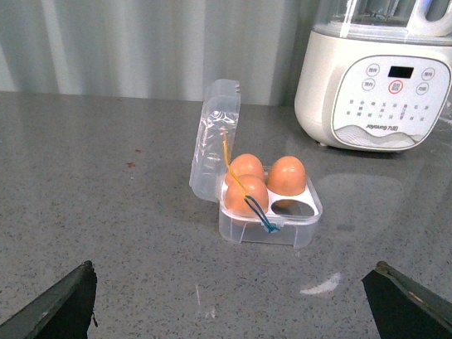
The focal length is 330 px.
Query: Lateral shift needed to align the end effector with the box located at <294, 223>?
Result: right 7.9 cm
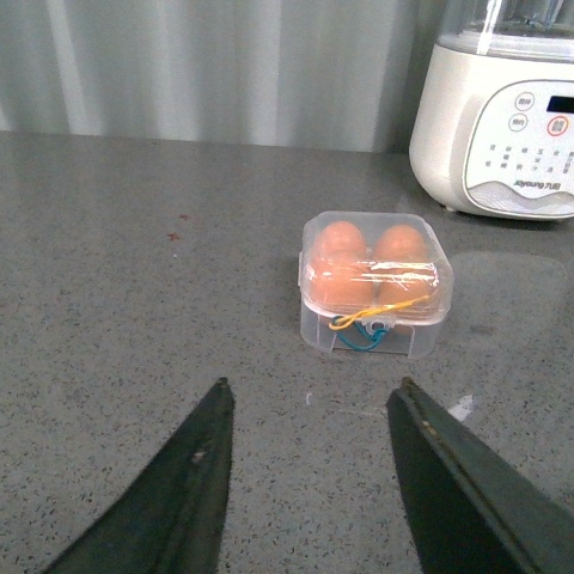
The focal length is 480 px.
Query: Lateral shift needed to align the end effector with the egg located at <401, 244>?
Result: right 8.6 cm
